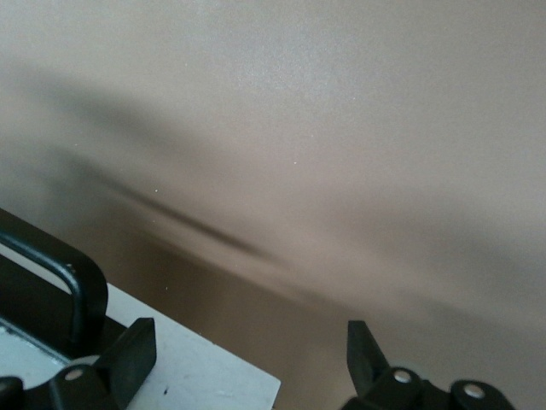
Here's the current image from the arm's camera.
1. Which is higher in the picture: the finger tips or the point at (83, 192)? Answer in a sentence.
The point at (83, 192) is higher in the picture.
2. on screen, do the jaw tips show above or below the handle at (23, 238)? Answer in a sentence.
In the photo, the jaw tips are below the handle at (23, 238).
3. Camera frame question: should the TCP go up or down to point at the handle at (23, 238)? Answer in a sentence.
Head up to aim at the handle at (23, 238).
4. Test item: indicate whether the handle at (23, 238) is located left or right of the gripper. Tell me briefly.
Left, as far as I can tell.
